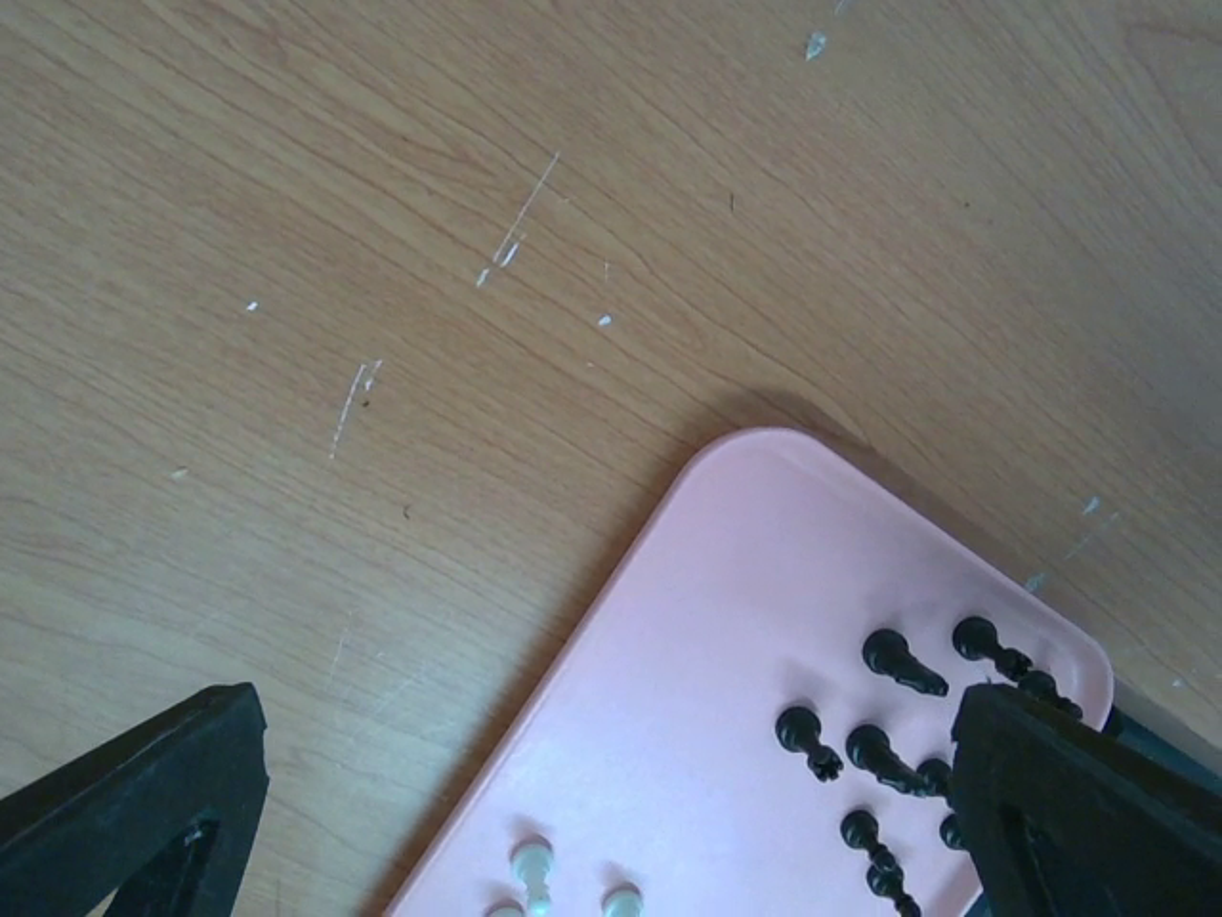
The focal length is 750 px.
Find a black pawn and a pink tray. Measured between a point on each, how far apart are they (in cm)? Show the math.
Black pawn: pixel (888, 658), depth ≈ 27.6 cm
Pink tray: pixel (642, 759), depth ≈ 27.6 cm
Difference across the image ≈ 9.9 cm
Depth difference = 27.6 - 27.6 = 0.0 cm
Distance = √(difference across the image² + depth difference²) = √(9.9² + 0.0²) = 9.9 cm
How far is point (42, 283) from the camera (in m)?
0.20
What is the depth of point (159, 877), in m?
0.08
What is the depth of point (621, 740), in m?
0.27
